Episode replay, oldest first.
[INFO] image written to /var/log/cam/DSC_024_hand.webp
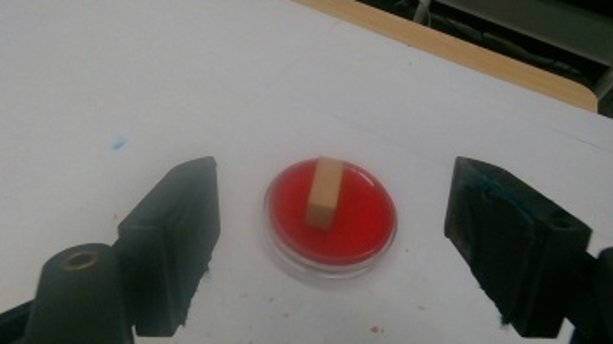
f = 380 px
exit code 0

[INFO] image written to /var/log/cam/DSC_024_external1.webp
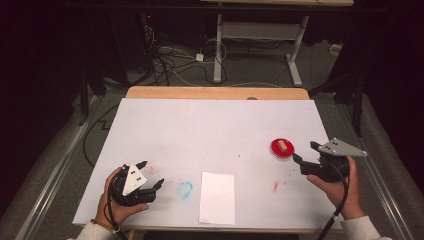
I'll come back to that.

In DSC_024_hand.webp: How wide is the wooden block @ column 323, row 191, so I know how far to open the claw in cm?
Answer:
1.6 cm.
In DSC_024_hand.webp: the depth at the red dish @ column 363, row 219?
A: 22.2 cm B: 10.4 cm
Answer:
A
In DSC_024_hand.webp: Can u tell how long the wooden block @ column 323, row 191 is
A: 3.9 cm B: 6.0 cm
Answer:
A
